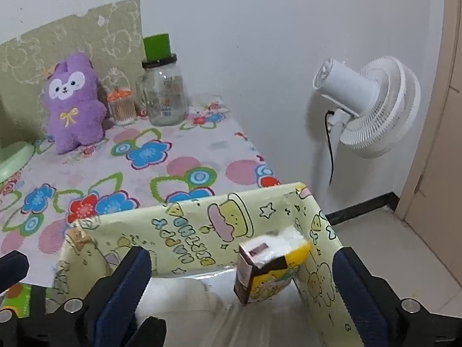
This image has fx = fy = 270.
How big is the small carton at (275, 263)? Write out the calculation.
Real size ≈ 5.7 cm
Edges: (236, 275), (309, 253)
Size in pixels = √((309 − 236)² + (275 − 253)²) = 76 px
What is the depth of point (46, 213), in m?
0.335
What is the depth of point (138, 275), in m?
0.092
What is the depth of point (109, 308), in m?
0.068
